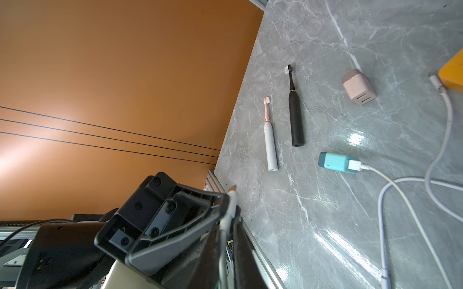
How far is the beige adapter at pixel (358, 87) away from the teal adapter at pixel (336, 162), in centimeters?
Around 12.0 centimeters.
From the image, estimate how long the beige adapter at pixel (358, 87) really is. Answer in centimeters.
I'd guess 6.3 centimeters.
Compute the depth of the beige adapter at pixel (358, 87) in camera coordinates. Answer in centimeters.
It's 26.4 centimeters away.
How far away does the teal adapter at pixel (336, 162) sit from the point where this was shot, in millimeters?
281 millimeters or so.
